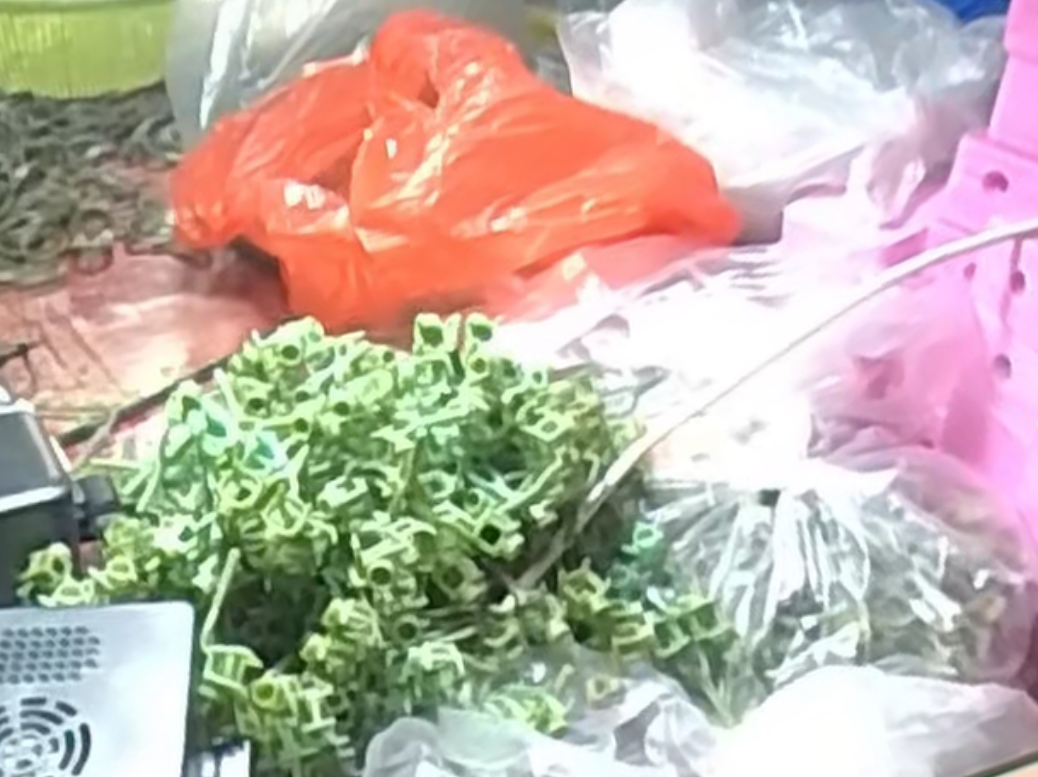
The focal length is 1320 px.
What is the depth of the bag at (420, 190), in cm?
52.1
